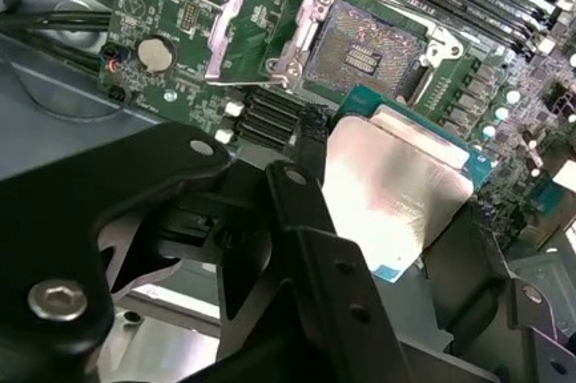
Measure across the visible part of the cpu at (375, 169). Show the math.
Real span ≈ 4.2 cm
Endpoints: (332, 132), (444, 228)
Span in pixels = √((444 - 332)² + (228 - 132)²) = 148 px
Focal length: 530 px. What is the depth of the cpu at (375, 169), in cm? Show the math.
Depth = focal length · real span / span in pixels = 530 · 4.2 / 148 = 15.0 cm
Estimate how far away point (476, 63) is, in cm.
31.6
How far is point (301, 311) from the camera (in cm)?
8.1
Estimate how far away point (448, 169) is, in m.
0.143
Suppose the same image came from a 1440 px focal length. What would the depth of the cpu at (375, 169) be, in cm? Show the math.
Depth = focal length · real span / span in pixels = 1440 · 4.2 / 148 = 40.9 cm
